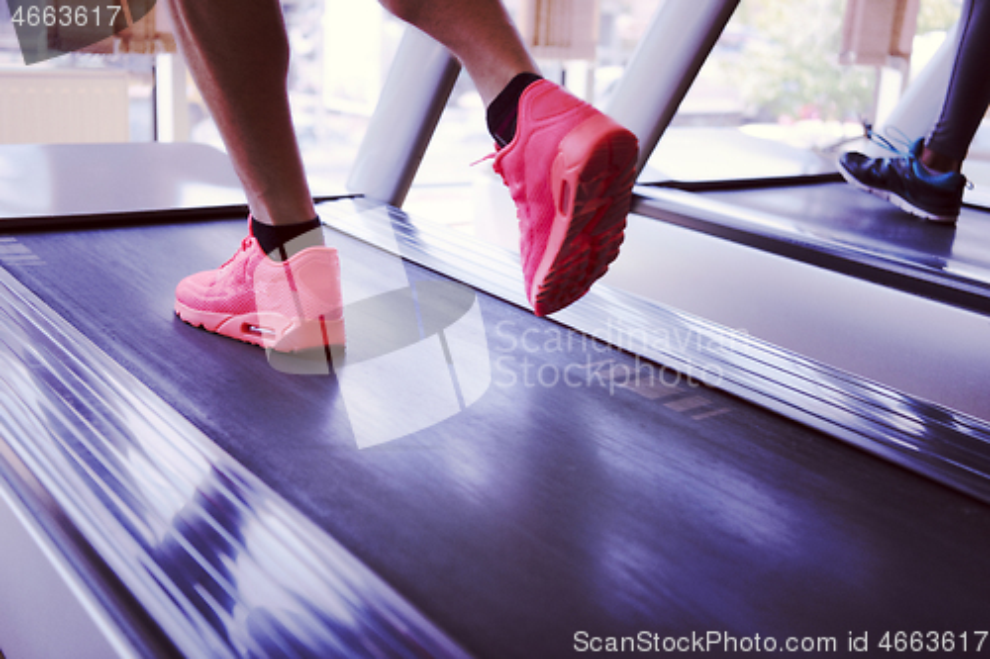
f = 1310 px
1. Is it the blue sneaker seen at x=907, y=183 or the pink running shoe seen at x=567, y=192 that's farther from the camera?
The blue sneaker
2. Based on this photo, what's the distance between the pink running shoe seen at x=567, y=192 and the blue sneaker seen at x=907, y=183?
132.5 centimeters
